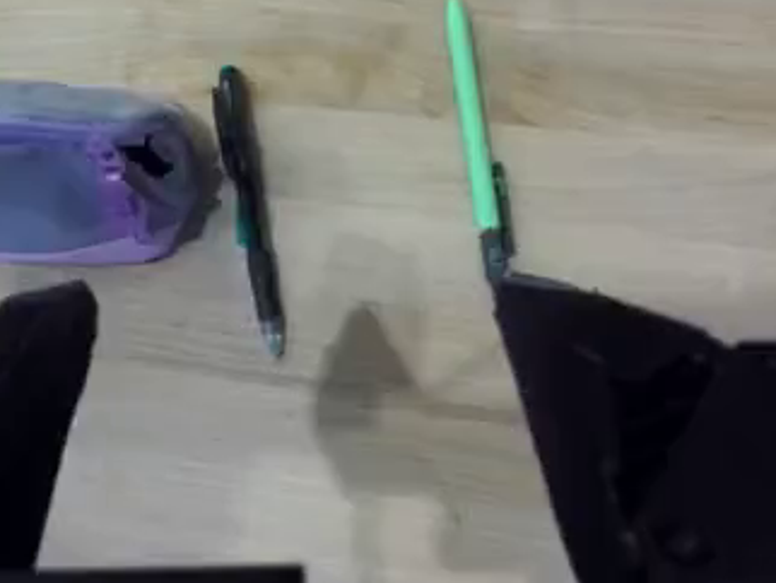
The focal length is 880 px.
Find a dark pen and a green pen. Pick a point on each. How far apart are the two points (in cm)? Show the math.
Dark pen: at (234, 107), depth ≈ 43.1 cm
Green pen: at (485, 174), depth ≈ 40.0 cm
Gap in the image plane ≈ 12.1 cm
Depth gap = 43.1 - 40.0 = 3.1 cm
Straight-line distance = √(gap in the image plane² + depth gap²) = √(12.1² + 3.1²) = 12.5 cm
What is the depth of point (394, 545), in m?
0.395
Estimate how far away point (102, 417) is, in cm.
43.2
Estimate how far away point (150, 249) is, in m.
0.421
